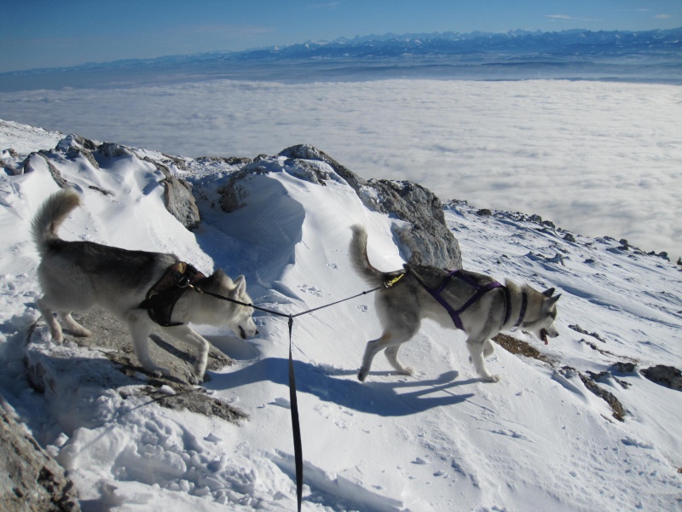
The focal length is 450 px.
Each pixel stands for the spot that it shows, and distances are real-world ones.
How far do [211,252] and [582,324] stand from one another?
17.4 metres

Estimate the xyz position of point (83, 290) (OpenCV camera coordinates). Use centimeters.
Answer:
(-257, 35, 446)

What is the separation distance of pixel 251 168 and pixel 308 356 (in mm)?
7091

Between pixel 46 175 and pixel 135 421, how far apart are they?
6.92 metres

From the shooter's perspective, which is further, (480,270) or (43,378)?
(480,270)

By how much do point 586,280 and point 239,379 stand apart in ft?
98.0

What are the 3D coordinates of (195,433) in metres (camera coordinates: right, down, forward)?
(-1.23, 1.50, 3.77)

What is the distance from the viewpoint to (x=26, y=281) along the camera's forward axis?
5715 millimetres

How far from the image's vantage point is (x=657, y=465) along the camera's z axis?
18.0ft

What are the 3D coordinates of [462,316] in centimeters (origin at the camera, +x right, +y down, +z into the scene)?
(171, 85, 628)

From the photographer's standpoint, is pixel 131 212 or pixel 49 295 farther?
pixel 131 212

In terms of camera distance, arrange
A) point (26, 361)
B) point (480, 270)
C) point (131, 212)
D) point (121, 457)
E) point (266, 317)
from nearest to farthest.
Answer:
point (121, 457) → point (26, 361) → point (266, 317) → point (131, 212) → point (480, 270)

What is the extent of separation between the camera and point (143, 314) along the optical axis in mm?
4461

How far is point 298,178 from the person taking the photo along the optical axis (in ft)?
37.8

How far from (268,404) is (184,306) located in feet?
4.41

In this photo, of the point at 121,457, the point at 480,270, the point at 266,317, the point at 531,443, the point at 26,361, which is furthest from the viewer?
the point at 480,270

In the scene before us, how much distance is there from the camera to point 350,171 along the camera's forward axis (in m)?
12.9

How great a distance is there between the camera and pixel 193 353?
213 inches

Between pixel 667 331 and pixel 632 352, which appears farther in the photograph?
pixel 667 331

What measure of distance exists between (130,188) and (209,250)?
2.30m

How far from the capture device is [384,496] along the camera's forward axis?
381 centimetres

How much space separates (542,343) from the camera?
10.6 m

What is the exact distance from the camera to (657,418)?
25.6 feet
